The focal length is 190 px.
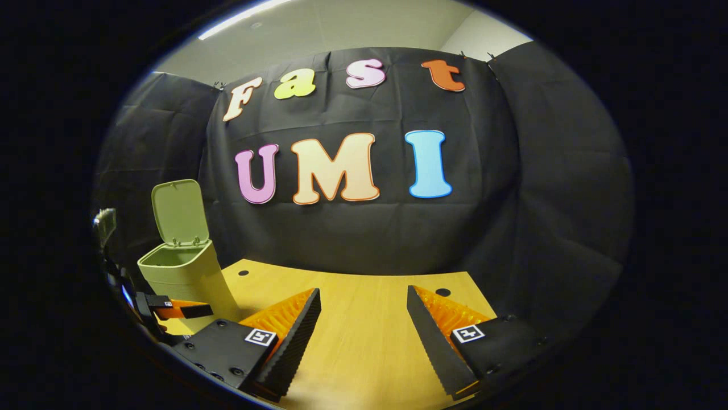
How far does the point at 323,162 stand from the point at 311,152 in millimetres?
76

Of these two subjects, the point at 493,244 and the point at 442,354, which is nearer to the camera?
the point at 442,354

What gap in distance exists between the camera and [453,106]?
582 millimetres

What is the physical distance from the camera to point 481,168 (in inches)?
24.27

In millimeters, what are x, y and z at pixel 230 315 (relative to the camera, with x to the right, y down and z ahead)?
(-364, 295, 369)

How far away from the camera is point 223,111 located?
2.311 ft

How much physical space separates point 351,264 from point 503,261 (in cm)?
73.5

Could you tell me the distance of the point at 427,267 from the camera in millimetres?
741

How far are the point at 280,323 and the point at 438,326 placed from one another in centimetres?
9.2

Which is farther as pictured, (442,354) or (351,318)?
(351,318)

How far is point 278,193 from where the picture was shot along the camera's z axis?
2.467 ft

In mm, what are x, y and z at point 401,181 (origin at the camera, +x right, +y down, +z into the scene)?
(157, -175, 674)

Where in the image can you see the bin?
[181, 274]

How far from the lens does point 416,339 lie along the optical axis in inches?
14.97

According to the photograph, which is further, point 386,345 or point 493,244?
point 493,244

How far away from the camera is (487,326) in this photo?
65 millimetres

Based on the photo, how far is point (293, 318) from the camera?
0.098 meters

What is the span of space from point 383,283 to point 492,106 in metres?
1.053
